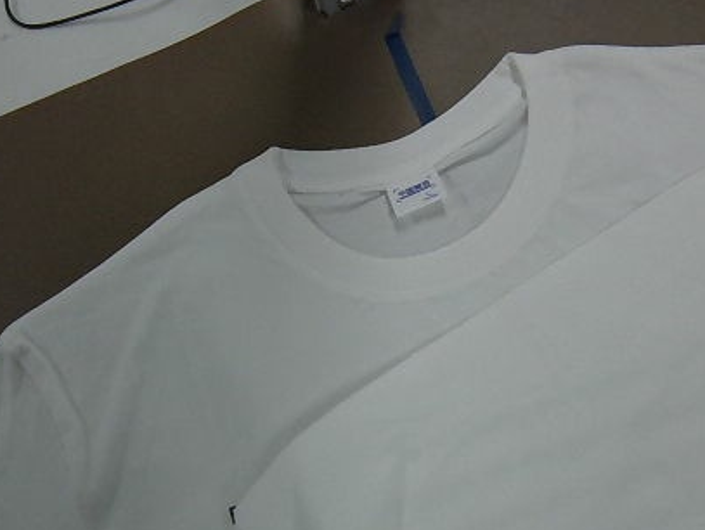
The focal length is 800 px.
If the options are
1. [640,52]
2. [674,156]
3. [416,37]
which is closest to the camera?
[674,156]

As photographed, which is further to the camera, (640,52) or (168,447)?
(640,52)

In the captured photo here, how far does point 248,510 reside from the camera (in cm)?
40.5

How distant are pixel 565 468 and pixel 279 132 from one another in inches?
10.06

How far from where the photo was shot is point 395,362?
0.422m

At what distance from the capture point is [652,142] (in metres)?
0.444

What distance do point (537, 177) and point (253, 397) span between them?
0.651 feet

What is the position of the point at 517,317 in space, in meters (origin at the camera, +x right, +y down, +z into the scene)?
(0.087, 0.028, 0.419)

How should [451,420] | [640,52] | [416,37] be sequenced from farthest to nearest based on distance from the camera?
1. [416,37]
2. [640,52]
3. [451,420]

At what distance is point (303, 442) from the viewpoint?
0.413m

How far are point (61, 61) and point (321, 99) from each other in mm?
294

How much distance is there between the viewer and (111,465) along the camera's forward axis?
1.402 ft

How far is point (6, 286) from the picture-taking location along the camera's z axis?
482 millimetres

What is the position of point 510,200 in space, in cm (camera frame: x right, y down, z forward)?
(8.8, -3.6, 44.7)

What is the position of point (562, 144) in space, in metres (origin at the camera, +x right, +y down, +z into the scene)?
(0.119, -0.068, 0.454)

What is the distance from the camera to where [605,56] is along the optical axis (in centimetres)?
46.9

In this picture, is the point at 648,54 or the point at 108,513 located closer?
the point at 108,513

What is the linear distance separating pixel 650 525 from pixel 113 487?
27.3 cm

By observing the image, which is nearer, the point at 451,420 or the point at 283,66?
the point at 451,420

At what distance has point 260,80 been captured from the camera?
19.94 inches

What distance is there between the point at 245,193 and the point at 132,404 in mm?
137

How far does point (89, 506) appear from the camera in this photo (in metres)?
0.421

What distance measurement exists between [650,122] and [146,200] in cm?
29.6
